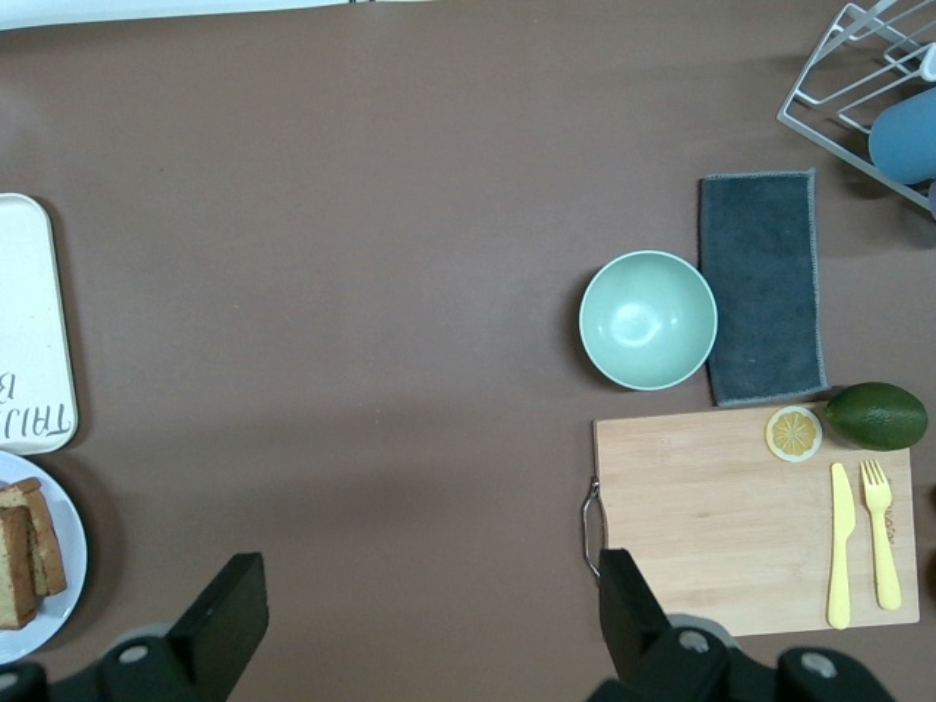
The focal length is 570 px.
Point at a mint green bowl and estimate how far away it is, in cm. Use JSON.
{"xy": [648, 315], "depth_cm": 57.9}
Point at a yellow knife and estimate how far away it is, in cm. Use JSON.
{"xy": [843, 505], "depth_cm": 58.5}
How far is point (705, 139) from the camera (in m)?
0.589
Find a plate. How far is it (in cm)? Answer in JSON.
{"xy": [56, 607], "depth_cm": 54.9}
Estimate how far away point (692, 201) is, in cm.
58.9
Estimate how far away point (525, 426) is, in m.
0.589
